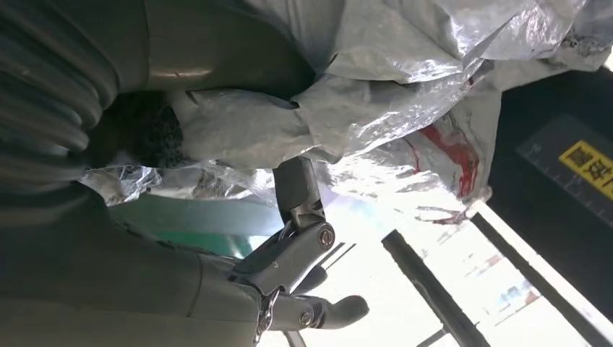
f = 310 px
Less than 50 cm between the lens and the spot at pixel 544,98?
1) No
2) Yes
2)

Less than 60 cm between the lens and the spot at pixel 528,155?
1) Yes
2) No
1)

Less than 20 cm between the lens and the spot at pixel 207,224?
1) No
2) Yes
1)

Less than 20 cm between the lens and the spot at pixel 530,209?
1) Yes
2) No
2)

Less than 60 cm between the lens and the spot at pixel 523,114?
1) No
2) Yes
2)

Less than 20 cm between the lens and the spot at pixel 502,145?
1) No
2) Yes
1)

